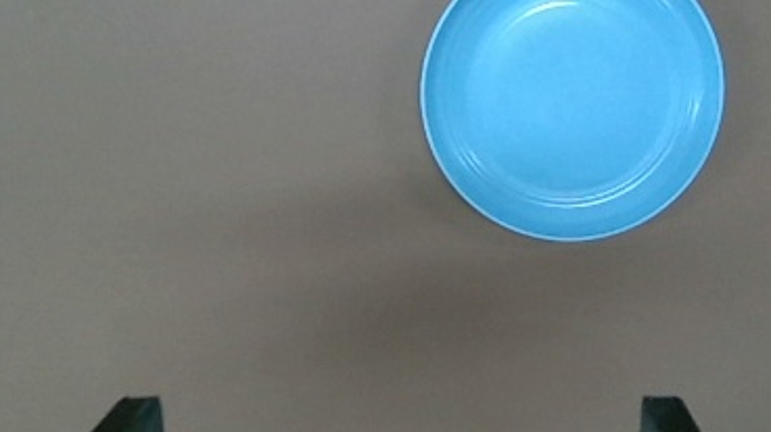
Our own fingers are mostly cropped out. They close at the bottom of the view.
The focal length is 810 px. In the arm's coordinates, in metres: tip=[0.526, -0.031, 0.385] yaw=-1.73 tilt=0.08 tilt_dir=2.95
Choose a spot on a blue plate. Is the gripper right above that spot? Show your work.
Blue plate: at (571, 74)
Going straight down, the gripper lands at: (442, 108)
Error right in the picture: about 0.086 m
Error up in the picture: about 0.019 m
Picture right, in the arm's axes = (cos(yaw), sin(yaw)) = (cos(-1.73), sin(-1.73)) = (-0.159, -0.987)
Picture up, in the arm's axes = (-sin(yaw), cos(yaw)) = (0.987, -0.159)
Move = error right * picture right + error up * picture up = 0.086 * (-0.159, -0.987) + 0.019 * (0.987, -0.159) = (0.005, -0.088) m
Goal = tip + move = (0.526, -0.031) + (0.005, -0.088) = (0.531, -0.119) m
Length of the move = sqrt(0.005^2 + (-0.088)^2) = 0.088 m
Lined up (within 0.02 m)? 0.088 >= 0.02, so no
